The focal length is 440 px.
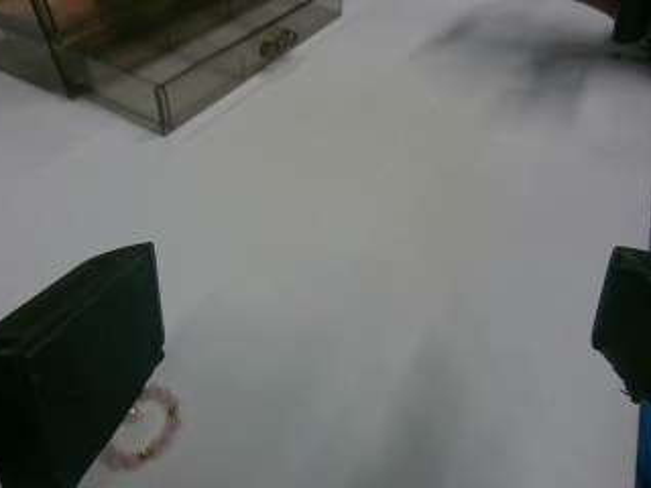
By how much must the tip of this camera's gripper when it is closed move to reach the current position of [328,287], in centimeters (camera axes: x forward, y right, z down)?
(8.4, -1.1, 1.2)

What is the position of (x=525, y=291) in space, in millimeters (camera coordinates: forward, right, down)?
(202, 93, 22)

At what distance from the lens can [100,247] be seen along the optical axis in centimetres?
20.5

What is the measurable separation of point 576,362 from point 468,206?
9.5 centimetres

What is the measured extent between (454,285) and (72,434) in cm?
16.8

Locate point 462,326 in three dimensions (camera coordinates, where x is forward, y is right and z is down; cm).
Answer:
(18.8, 5.9, 3.5)

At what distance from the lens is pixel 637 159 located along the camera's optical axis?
0.278 meters

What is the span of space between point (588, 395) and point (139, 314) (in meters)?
0.171

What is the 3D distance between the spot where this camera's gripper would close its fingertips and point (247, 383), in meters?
0.081

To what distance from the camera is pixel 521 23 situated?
41.0 centimetres

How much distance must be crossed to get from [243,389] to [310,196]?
109 millimetres

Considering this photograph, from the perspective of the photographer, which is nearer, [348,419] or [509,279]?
[348,419]

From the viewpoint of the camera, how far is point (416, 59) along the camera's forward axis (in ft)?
1.139

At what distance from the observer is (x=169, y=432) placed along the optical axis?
6.03 inches

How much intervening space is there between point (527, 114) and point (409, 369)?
0.724 feet

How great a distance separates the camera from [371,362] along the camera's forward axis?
174mm

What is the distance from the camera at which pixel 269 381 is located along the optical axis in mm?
167

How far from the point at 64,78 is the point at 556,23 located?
1.392ft

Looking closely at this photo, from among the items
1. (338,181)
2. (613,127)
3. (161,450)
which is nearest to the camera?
(161,450)

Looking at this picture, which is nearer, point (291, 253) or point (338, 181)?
point (291, 253)

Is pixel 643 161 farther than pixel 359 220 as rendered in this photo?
Yes

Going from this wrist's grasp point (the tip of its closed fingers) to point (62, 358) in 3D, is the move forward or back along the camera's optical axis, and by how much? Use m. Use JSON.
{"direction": "back", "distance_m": 0.051}

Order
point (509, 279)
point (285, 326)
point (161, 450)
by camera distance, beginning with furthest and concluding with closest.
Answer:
1. point (509, 279)
2. point (285, 326)
3. point (161, 450)

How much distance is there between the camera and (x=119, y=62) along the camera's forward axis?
306mm

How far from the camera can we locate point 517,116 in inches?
11.88

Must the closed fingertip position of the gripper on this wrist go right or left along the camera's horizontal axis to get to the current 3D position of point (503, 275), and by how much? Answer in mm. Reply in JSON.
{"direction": "right", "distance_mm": 72}

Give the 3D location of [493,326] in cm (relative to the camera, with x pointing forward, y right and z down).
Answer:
(18.9, 7.3, 3.6)
